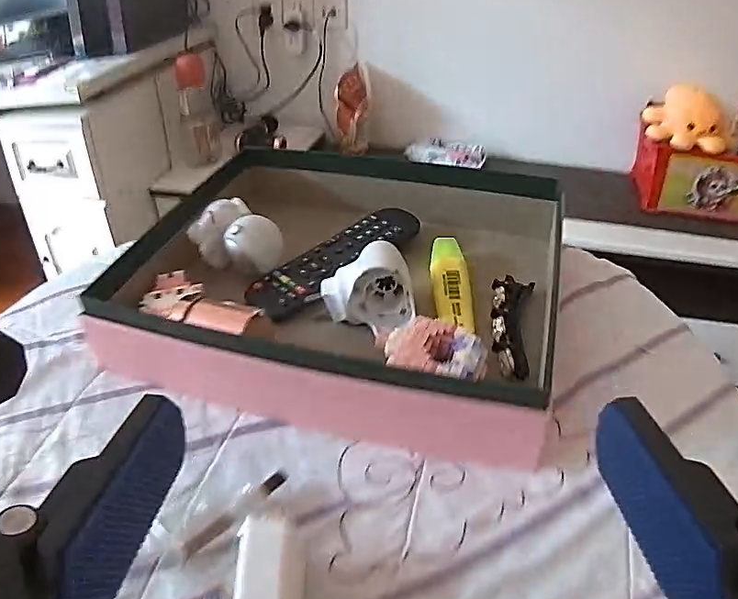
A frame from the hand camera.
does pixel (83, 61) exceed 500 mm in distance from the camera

yep

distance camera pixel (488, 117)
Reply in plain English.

Measured from the camera, pixel (488, 117) is 1319 mm away.

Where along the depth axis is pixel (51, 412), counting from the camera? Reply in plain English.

The range from the camera to pixel (51, 412) is 315 mm.

